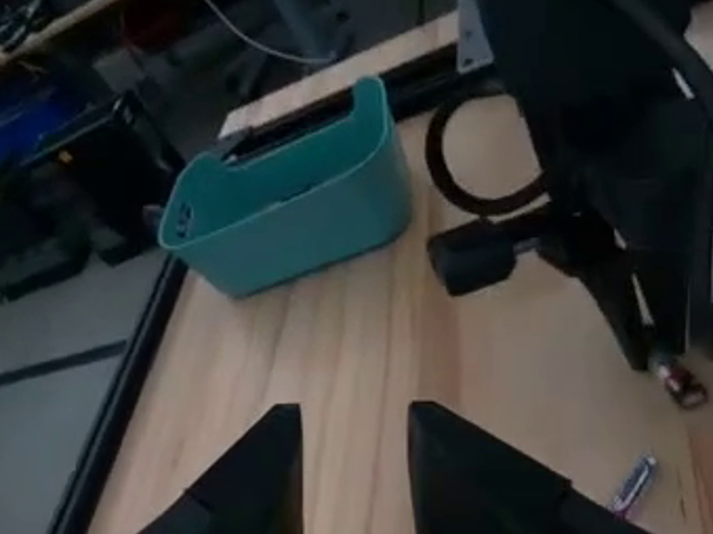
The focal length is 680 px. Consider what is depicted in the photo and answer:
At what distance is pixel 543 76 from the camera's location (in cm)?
24.3

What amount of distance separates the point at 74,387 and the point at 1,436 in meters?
0.32

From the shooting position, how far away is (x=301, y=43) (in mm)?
2819

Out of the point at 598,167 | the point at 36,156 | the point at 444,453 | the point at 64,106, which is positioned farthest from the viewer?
the point at 64,106

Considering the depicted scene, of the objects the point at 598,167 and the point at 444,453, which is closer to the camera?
the point at 444,453

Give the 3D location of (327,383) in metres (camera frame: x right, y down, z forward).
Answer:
(-0.021, 0.079, 0.456)

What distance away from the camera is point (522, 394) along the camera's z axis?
38.3 centimetres

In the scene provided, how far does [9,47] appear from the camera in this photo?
9.287 ft

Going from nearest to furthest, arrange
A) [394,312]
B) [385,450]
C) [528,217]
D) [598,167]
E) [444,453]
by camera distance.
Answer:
[444,453], [598,167], [528,217], [385,450], [394,312]

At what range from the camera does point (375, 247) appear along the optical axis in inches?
21.01

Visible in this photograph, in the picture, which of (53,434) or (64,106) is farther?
(64,106)

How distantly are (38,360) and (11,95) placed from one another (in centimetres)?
146.1

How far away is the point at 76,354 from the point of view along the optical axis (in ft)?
7.55

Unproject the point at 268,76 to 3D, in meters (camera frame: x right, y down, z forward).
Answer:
(-0.410, -0.863, 3.142)

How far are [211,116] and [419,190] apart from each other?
275.3 centimetres

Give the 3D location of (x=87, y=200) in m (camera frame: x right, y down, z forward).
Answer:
(-1.005, -0.248, 2.466)

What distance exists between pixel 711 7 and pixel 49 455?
199.7cm

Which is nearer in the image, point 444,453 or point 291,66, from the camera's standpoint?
point 444,453

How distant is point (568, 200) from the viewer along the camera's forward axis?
0.32 metres

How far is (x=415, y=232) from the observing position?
0.53m

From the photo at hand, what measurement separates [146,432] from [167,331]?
0.11 metres

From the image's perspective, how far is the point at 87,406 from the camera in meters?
2.04

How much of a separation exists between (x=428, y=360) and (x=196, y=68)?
11.645ft
